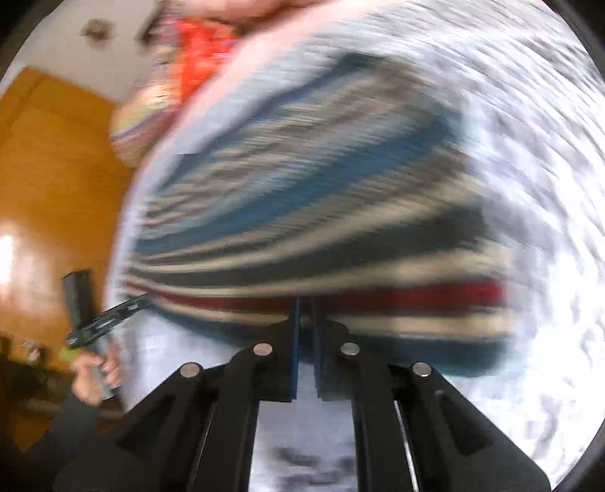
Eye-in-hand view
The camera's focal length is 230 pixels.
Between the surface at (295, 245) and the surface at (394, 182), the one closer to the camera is the surface at (394, 182).
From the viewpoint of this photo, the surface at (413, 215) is 11.5 cm away.
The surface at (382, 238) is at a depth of 12.0 cm.
